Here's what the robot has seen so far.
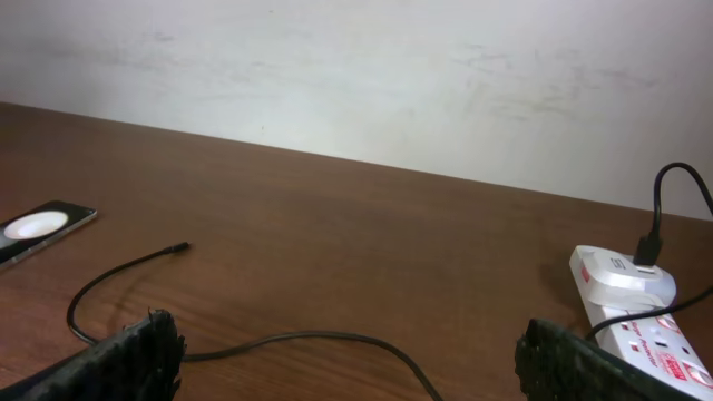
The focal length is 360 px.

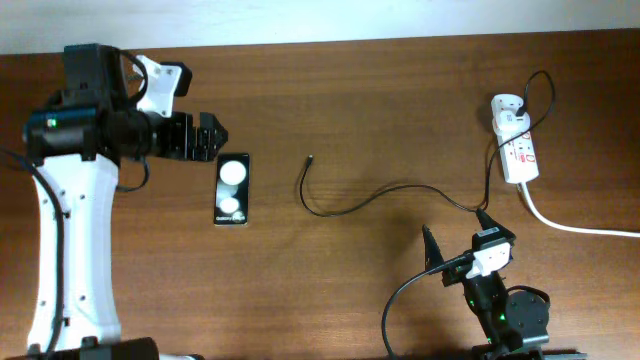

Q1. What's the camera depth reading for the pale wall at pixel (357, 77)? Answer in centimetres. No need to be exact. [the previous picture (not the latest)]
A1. 59

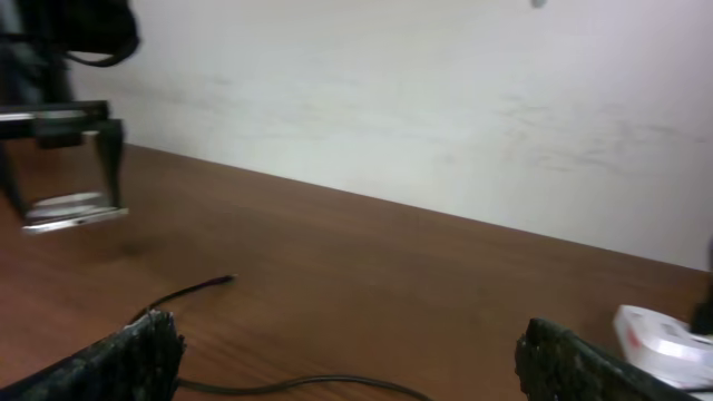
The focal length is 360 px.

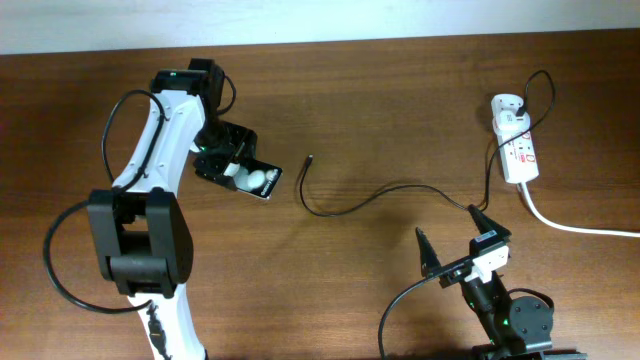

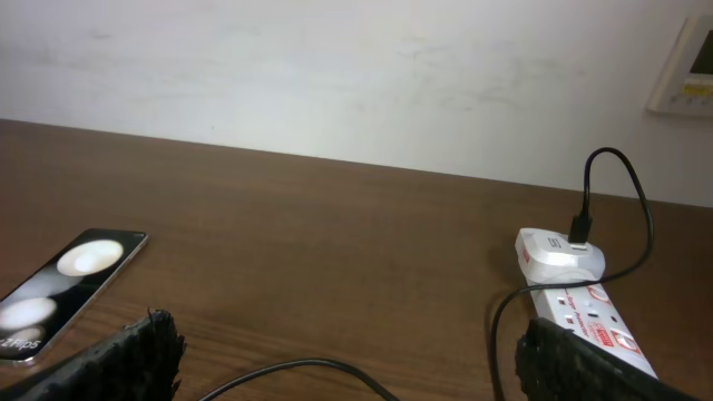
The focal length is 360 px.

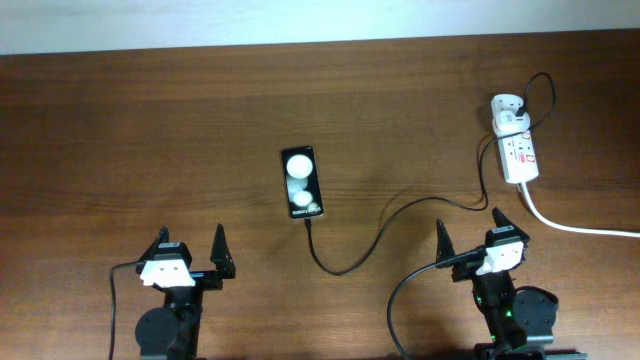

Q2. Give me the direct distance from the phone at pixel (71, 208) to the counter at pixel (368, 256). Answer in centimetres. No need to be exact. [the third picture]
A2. 33

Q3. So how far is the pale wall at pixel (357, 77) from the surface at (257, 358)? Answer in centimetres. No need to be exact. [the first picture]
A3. 45

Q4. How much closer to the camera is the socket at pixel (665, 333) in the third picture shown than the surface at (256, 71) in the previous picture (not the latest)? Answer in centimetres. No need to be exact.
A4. 29

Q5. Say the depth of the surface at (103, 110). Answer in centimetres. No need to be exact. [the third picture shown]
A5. 35

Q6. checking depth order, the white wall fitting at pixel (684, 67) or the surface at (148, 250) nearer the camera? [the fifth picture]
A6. surface at (148, 250)

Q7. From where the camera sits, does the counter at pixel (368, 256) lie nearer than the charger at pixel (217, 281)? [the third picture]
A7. no

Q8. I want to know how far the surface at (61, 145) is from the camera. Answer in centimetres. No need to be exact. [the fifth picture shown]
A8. 63

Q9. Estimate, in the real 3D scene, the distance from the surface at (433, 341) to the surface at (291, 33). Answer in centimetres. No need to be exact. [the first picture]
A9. 50

